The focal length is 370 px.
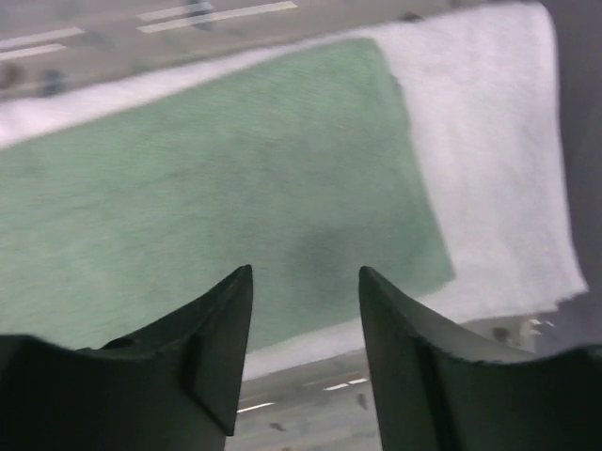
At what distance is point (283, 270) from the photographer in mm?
186

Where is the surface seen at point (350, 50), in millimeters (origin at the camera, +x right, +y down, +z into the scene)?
(20, -87, 176)

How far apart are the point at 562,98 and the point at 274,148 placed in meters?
0.159

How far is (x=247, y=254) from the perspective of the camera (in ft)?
0.603

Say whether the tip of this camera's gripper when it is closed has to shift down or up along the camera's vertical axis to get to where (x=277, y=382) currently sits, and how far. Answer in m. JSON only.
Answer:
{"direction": "down", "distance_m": 0.075}

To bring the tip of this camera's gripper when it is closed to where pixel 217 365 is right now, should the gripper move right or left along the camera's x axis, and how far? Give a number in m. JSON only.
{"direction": "left", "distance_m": 0.021}

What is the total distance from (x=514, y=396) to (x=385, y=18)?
22.1cm

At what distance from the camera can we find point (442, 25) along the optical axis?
0.604 feet

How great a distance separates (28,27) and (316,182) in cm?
17.7

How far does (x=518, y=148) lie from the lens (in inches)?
7.45

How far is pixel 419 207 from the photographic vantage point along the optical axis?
185 mm

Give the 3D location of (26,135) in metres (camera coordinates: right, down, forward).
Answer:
(-0.138, -0.047, 0.179)

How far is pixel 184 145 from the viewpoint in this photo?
0.174m

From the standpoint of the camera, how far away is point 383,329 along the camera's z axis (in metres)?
0.100

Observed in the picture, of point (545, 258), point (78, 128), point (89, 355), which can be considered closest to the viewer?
point (89, 355)

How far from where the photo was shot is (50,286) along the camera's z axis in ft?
0.582

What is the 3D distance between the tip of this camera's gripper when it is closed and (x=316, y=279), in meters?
0.040

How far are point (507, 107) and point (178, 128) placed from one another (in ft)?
0.535

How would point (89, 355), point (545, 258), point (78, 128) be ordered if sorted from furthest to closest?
point (545, 258) → point (78, 128) → point (89, 355)

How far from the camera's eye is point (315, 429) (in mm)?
241

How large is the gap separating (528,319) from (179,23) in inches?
10.51

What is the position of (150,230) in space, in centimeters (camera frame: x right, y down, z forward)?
(-7.7, 0.0, 17.8)

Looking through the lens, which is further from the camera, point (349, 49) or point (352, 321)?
point (352, 321)

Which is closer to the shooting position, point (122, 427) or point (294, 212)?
point (122, 427)

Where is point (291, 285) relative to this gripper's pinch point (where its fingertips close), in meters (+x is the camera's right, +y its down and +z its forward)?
(-0.007, 0.009, 0.039)

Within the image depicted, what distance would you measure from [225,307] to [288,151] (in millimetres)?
98
